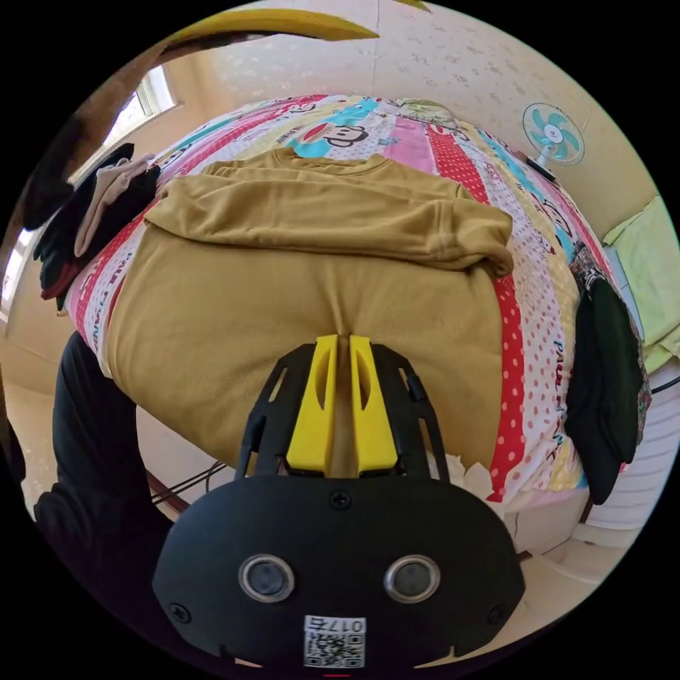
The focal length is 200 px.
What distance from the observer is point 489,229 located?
0.173 metres

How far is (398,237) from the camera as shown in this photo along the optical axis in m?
0.186

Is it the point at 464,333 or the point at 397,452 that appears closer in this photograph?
the point at 397,452

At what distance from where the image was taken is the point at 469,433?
0.135 m

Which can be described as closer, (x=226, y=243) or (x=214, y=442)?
(x=214, y=442)

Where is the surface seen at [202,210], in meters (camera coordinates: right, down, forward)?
(-0.207, -0.204, 0.210)

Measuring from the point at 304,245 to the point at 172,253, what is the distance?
19.0cm

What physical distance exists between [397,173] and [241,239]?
28.1 cm

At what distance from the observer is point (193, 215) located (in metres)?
0.207

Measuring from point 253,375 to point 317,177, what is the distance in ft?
0.998

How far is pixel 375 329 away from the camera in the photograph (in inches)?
6.60

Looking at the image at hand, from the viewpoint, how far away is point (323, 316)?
17.4 cm

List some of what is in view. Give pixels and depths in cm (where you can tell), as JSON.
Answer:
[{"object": "brown long sleeve", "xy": [312, 282], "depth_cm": 18.4}, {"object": "bed", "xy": [539, 340]}]

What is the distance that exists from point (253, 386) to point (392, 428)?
12.1 centimetres

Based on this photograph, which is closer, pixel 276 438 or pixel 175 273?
pixel 276 438

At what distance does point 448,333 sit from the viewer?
0.164 meters

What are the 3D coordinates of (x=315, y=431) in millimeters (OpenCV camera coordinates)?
(-9, 31, 69)

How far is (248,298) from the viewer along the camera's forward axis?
177mm
